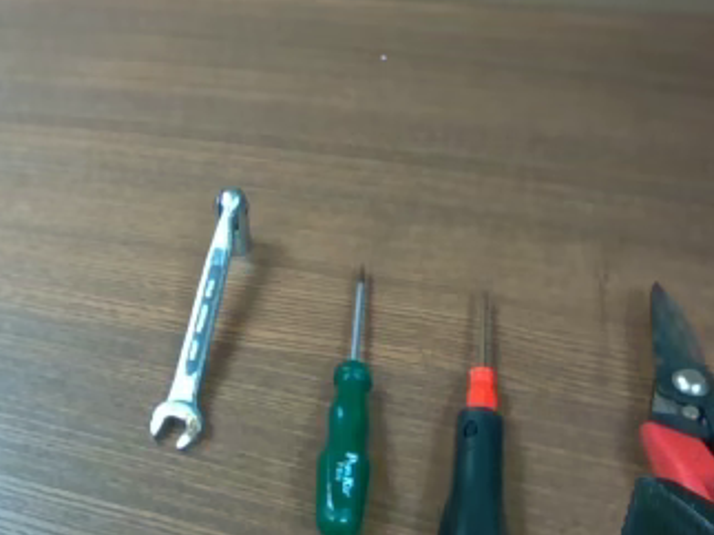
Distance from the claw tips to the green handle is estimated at 15.8cm.
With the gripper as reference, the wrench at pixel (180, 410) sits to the left.
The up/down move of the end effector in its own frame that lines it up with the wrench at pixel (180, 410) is 10.1cm down.
